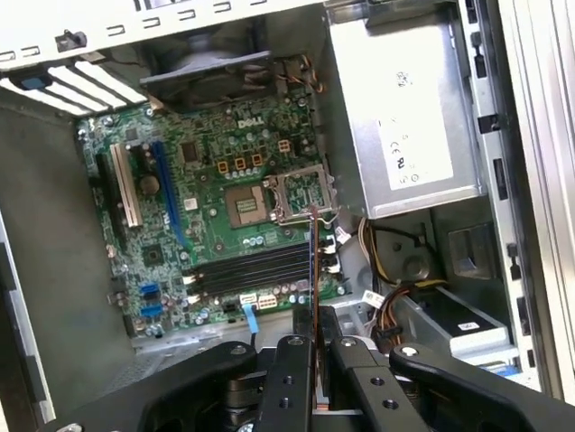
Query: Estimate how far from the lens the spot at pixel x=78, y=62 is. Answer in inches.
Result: About 10.2 inches.
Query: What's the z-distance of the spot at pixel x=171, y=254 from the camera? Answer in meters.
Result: The camera is 0.385 meters from the spot at pixel x=171, y=254.
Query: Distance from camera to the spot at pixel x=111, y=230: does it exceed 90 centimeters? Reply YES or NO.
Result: NO
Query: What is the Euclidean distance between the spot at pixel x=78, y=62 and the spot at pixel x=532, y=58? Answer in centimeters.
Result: Roughly 30.5 centimeters.
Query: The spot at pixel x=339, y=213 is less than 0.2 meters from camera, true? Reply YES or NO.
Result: NO
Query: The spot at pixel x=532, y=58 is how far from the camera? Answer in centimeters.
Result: About 21.4 centimeters.
